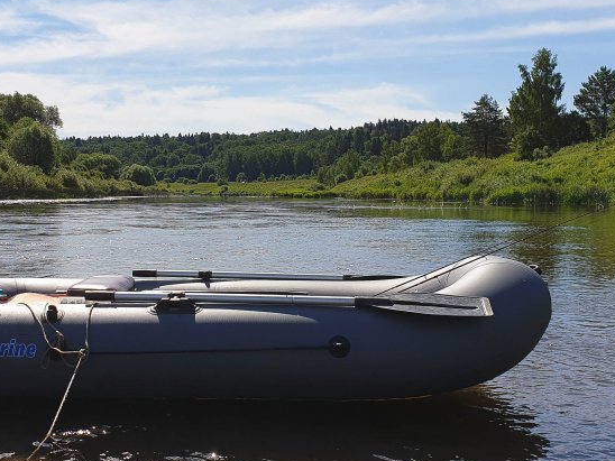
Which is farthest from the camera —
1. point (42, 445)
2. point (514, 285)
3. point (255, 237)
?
point (255, 237)

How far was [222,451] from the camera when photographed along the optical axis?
205 inches

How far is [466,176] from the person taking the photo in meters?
59.1

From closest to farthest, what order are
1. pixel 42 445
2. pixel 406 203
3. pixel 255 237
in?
pixel 42 445
pixel 255 237
pixel 406 203

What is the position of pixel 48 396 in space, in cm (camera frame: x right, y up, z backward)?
(-195, -125, -579)

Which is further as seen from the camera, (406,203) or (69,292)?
(406,203)

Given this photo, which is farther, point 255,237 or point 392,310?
point 255,237

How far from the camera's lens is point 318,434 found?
5.61m

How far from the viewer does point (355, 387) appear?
5.88 m

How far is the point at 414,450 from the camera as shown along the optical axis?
211 inches

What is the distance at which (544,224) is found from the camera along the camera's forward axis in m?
27.2

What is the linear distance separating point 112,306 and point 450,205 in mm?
41077

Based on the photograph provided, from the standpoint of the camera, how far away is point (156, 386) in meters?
5.76

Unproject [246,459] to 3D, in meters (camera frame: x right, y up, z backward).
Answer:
(-0.40, -1.48, -5.09)

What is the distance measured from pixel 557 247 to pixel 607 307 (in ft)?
27.6

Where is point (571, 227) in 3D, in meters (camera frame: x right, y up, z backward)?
(8.29, 0.10, -25.91)

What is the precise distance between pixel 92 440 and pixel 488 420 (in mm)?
2931

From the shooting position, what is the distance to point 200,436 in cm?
544

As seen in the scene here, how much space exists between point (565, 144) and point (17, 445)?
74339 mm

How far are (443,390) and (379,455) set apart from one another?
3.28ft

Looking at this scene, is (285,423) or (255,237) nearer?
(285,423)

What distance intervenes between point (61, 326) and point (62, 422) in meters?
0.70

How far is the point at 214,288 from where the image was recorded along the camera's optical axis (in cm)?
709
